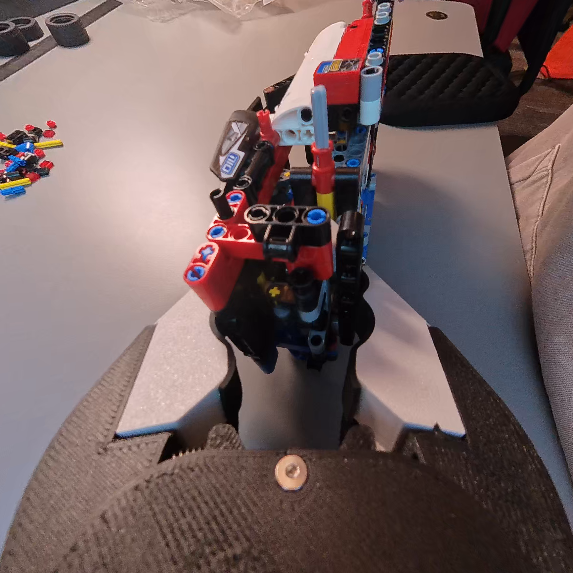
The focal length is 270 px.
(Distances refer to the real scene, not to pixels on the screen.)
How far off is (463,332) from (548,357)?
46 mm

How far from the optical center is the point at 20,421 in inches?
5.99

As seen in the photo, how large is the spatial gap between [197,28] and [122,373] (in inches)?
21.48

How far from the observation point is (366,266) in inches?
4.87

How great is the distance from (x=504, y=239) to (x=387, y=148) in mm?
141

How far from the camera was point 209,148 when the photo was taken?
0.898ft

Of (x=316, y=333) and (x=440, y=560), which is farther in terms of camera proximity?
(x=316, y=333)

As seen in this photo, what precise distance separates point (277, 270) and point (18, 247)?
0.234 meters

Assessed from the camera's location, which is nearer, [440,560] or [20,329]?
[440,560]

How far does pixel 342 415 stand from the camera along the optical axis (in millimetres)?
148

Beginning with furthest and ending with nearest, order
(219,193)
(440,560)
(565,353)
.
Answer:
(565,353) → (219,193) → (440,560)

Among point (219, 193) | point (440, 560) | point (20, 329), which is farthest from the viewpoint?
point (20, 329)

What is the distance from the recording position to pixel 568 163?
0.202m

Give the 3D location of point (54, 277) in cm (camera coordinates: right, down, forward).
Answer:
(-16.9, -0.7, 19.9)

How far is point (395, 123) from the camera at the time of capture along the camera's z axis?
0.953ft

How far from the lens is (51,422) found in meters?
0.152

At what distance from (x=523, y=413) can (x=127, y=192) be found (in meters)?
0.334

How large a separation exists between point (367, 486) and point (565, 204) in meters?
0.242

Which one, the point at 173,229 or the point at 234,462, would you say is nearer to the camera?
the point at 234,462

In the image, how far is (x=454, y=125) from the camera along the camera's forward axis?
295mm

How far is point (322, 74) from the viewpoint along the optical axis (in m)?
0.093

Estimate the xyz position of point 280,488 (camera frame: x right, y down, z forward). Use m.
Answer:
(-0.001, 0.037, 0.048)

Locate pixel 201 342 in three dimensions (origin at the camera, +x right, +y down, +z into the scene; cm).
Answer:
(-2.7, 1.8, 8.4)
